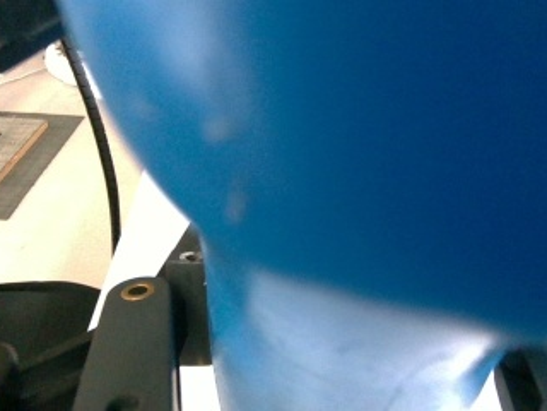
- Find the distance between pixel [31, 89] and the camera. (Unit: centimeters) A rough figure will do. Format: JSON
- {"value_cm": 170}
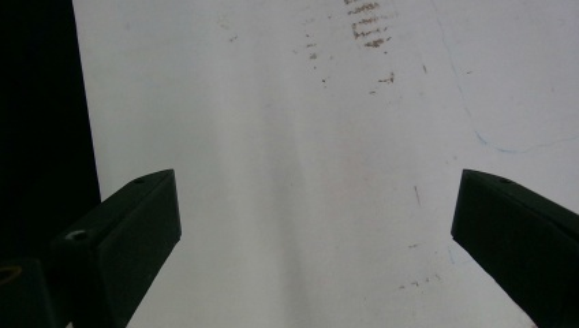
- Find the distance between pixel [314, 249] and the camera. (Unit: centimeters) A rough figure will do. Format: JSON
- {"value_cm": 22}
